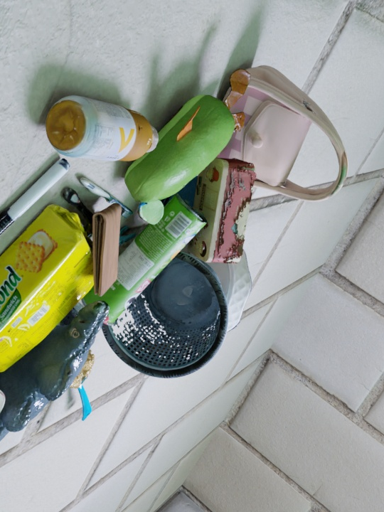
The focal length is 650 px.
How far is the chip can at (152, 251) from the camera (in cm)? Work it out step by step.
Edge pixels: (184, 202), (88, 304)
Physical size across the view ≈ 22.6 cm
Apparent size = sqrt((184 - 88)^2 + (304 - 202)^2) = 140 px
Depth = focal length * physical size / apparent size = 650 * 22.6 / 140 = 104.9 cm
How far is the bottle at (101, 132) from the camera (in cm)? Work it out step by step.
Edge pixels: (45, 124), (158, 136)
Physical size across the view ≈ 13.7 cm
Apparent size = sqrt((158 - 45)^2 + (136 - 124)^2) = 114 px
Depth = focal length * physical size / apparent size = 650 * 13.7 / 114 = 78.1 cm
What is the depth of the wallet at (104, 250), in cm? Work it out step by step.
Edge pixels: (107, 207), (104, 294)
Physical size across the view ≈ 12.2 cm
Apparent size = sqrt((107 - 104)^2 + (294 - 207)^2) = 87 px
Depth = focal length * physical size / apparent size = 650 * 12.2 / 87 = 91.1 cm
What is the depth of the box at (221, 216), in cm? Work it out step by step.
Edge pixels: (229, 159), (211, 262)
Physical size across the view ≈ 17.3 cm
Apparent size = sqrt((229 - 211)^2 + (262 - 159)^2) = 105 px
Depth = focal length * physical size / apparent size = 650 * 17.3 / 105 = 107.1 cm
